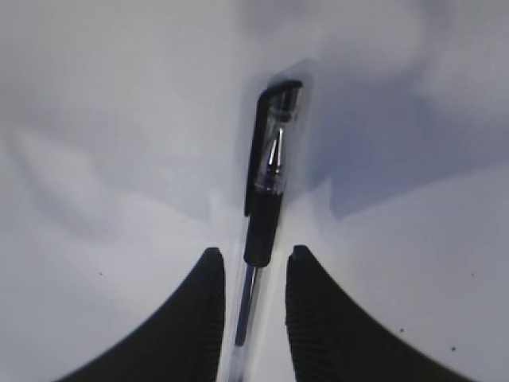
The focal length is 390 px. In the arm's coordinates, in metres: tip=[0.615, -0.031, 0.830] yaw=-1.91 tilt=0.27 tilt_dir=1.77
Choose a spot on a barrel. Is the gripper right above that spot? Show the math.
Barrel: at (253, 253)
Spot straight below the gripper: (263, 220)
Gap right in the image ≈ -0.003 m
Gap up in the image ≈ -0.015 m
Image right, in the arm's axes = (cos(yaw), sin(yaw)) = (cos(-1.91), sin(-1.91)) = (-0.333, -0.943)
Image up, in the arm's axes = (-sin(yaw), cos(yaw)) = (0.943, -0.333)
Move = gap right × image right + gap up × image up = -0.003 × (-0.333, -0.943) + (-0.015) × (0.943, -0.333) = (-0.013, 0.008) m
New position = tip + move = (0.615, -0.031) + (-0.013, 0.008) = (0.602, -0.023) m
Distance to move = √((-0.013)² + 0.008²) = 0.015 m
Lined up (within 0.02 m)? 0.015 < 0.02, so yes
